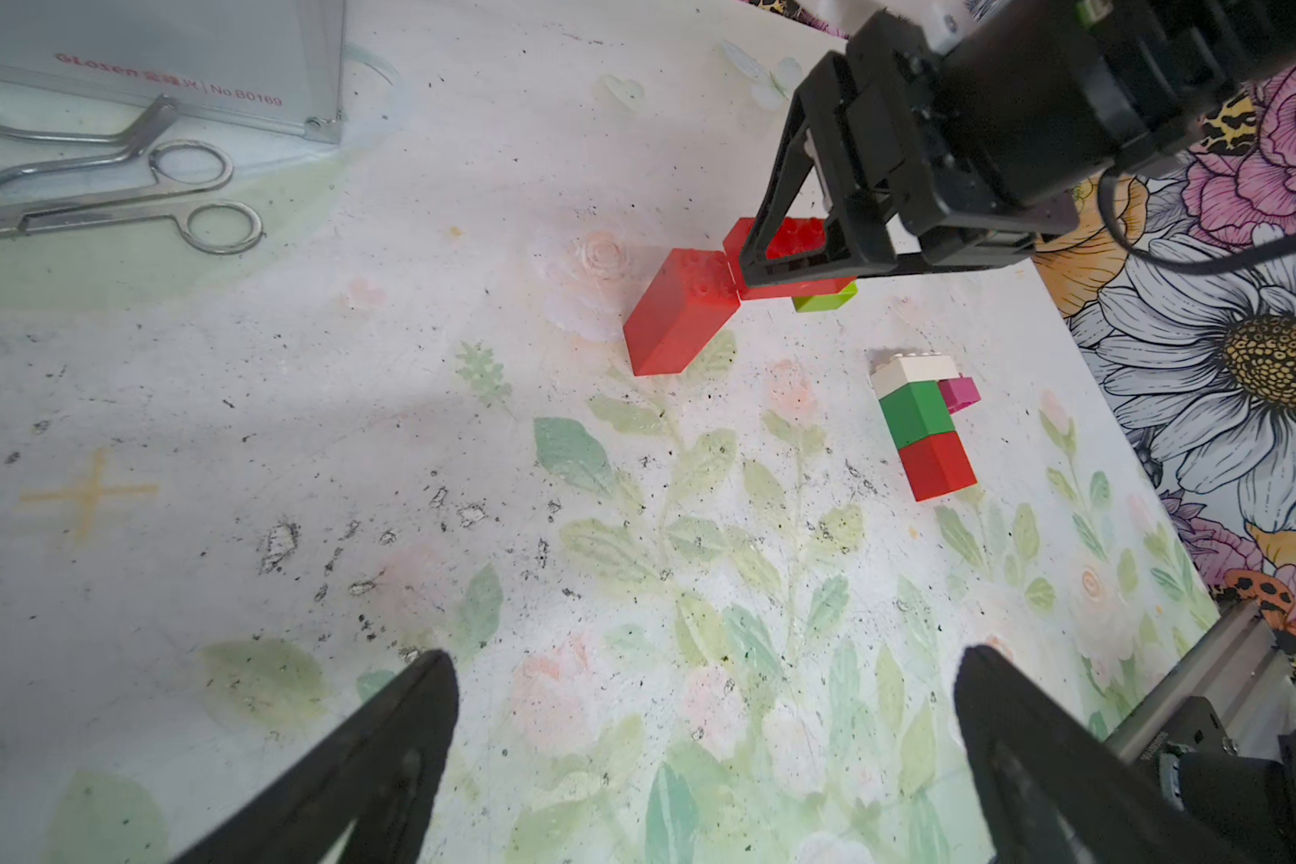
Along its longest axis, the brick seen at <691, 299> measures three inches.
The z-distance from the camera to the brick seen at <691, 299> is ten inches.
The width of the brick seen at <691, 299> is two inches.
